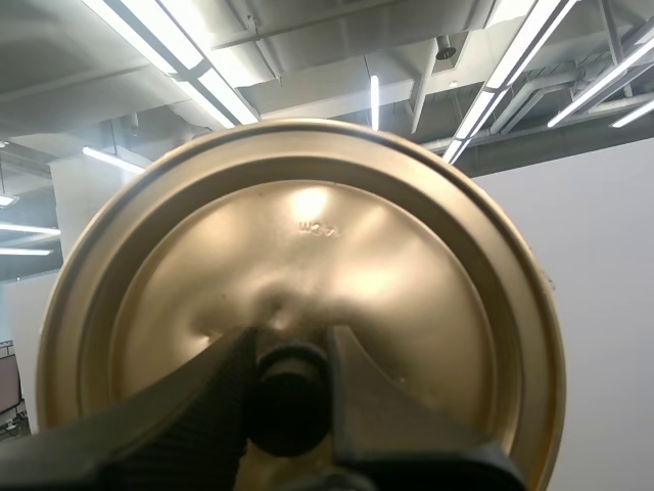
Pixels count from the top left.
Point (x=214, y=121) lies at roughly 3.4 m from the camera.
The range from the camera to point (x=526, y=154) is 5.0 m.
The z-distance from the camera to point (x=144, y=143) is 3.6 m.
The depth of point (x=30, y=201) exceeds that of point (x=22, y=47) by 2.0 m.
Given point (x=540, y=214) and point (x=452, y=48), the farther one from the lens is point (x=452, y=48).
